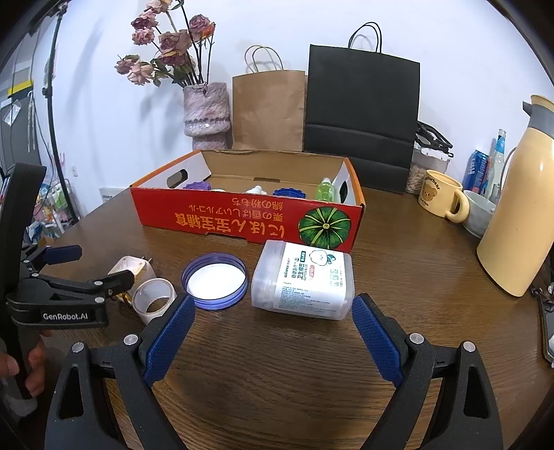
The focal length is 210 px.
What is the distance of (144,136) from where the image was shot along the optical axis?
0.675 metres

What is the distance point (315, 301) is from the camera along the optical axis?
0.159 m

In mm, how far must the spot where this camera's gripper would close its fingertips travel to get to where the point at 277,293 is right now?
34

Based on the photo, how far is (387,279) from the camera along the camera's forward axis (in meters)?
0.217

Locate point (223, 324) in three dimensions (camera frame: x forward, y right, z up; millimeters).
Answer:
(174, -45, -79)

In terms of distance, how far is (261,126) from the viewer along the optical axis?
49.3 cm

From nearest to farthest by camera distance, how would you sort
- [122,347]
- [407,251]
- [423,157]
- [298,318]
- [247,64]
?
[122,347] < [298,318] < [407,251] < [423,157] < [247,64]

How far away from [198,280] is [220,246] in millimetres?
65

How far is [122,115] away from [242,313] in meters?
0.977

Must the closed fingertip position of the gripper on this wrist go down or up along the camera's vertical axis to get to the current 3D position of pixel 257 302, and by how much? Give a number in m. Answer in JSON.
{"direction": "down", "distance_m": 0.020}

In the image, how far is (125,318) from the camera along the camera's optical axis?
165 millimetres

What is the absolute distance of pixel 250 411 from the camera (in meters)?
0.111

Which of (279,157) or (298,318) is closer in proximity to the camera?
(298,318)

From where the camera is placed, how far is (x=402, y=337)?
0.067m

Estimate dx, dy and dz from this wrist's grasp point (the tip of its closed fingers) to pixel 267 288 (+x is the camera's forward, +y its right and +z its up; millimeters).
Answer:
(34, -6, -5)

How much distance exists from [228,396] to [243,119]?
0.581 m

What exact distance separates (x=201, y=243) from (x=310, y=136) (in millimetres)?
335

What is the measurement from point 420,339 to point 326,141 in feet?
1.470

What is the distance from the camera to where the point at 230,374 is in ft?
0.445

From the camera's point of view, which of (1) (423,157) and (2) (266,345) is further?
(1) (423,157)

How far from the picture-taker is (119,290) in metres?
0.140

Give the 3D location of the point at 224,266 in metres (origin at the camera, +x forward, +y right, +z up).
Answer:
(0.230, -0.055, -0.035)

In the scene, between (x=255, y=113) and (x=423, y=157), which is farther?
(x=255, y=113)

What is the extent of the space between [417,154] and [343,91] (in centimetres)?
21.7

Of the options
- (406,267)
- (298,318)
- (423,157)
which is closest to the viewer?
(298,318)

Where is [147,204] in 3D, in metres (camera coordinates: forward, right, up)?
(0.273, -0.187, 0.045)

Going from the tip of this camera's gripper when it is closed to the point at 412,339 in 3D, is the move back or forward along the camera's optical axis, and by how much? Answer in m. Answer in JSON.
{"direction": "back", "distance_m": 0.064}
